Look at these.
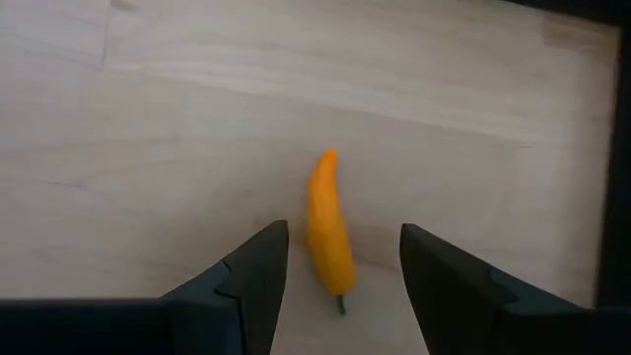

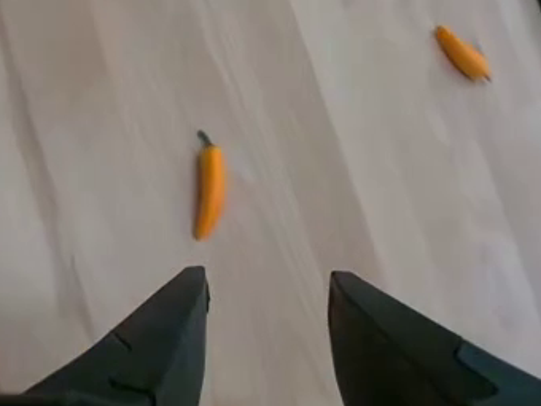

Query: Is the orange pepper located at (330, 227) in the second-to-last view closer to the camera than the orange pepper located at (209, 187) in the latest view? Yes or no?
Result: Yes.
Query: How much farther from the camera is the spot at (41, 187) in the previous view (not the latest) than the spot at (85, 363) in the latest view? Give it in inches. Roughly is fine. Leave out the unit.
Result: 2
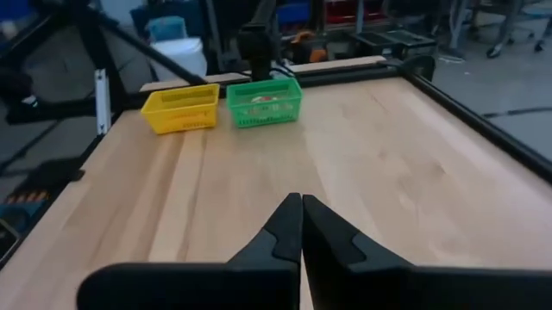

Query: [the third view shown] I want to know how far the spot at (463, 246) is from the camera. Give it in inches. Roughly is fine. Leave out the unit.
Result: 12
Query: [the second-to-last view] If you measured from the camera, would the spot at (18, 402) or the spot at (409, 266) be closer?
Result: spot at (18, 402)
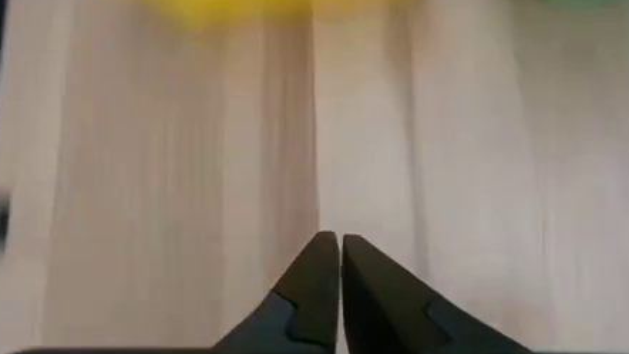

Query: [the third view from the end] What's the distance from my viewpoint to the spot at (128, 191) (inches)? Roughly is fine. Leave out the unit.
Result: 11
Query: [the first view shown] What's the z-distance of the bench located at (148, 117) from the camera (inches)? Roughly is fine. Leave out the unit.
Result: 5
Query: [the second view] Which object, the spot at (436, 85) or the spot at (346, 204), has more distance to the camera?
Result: spot at (436, 85)
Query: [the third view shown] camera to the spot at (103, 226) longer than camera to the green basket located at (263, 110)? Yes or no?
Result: No.
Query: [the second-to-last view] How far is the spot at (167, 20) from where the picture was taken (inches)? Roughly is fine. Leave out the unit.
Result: 90
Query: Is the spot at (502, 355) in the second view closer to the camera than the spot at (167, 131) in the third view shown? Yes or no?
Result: Yes.
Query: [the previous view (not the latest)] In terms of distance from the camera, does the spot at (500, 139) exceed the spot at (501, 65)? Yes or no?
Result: No.
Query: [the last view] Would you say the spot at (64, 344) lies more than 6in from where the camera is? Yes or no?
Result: Yes.
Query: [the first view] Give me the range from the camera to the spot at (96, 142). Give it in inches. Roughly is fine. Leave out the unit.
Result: 5
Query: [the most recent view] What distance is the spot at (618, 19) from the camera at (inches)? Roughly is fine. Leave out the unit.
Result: 8
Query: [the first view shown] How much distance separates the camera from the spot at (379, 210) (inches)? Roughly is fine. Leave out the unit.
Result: 5
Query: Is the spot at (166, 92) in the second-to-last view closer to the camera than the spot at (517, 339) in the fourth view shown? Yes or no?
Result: No.
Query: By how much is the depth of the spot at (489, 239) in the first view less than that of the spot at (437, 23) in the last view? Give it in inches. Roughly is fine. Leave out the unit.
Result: 3
